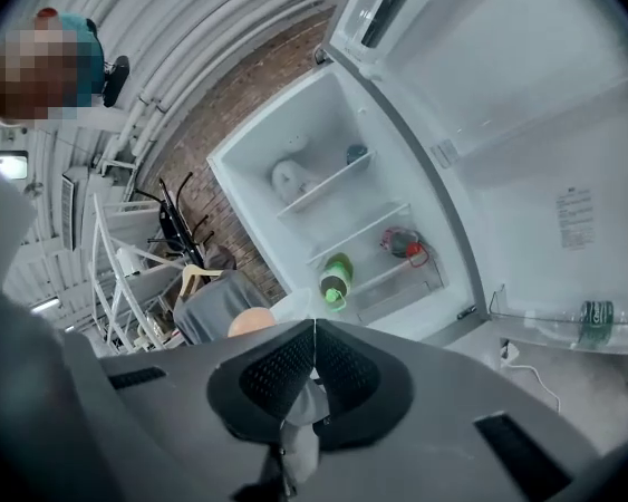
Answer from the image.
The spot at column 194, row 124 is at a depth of 98.2 cm.
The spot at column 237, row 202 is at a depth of 44.8 cm.
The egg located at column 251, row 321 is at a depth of 16.2 cm.
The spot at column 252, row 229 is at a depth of 45.7 cm.
